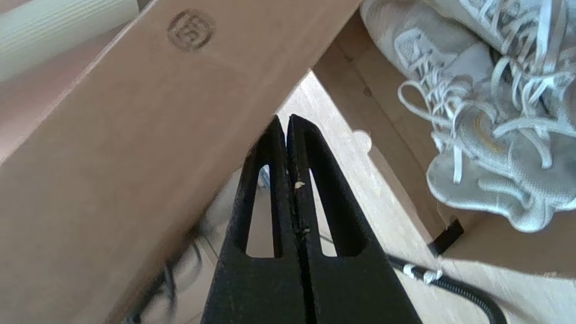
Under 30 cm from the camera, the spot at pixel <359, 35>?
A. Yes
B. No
B
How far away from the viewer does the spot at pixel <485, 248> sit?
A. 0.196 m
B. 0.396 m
B
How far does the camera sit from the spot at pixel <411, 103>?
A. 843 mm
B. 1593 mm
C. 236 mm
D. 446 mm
D
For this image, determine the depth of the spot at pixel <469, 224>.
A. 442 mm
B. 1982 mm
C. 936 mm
A
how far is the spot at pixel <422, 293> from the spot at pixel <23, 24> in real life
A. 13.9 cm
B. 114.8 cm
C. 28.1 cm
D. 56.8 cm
B
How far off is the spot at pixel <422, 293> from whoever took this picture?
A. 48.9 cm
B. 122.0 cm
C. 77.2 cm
C
